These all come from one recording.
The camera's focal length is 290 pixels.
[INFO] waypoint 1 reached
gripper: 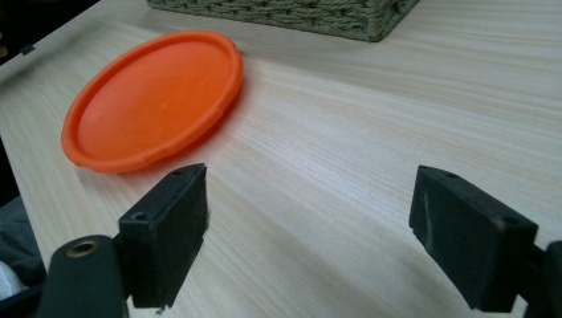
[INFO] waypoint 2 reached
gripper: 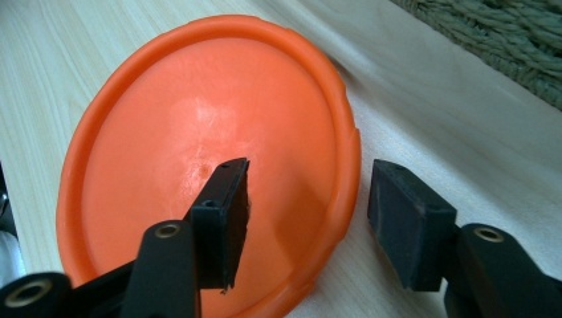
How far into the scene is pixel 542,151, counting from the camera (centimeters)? roughly 10.2 cm
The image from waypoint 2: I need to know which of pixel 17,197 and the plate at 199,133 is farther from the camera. pixel 17,197
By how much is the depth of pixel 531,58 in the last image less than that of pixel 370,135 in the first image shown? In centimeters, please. 5.9 cm
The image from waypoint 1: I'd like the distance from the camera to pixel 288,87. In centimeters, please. roughly 20.3 cm
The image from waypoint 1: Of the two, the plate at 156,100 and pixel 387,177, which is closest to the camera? pixel 387,177
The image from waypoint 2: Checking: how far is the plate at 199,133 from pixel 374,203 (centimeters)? roughly 9.1 cm
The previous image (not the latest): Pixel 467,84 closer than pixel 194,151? yes
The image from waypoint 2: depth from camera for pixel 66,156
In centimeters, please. roughly 14.9 cm
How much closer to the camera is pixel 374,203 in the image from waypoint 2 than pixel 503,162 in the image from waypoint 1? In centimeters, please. 3.3 cm
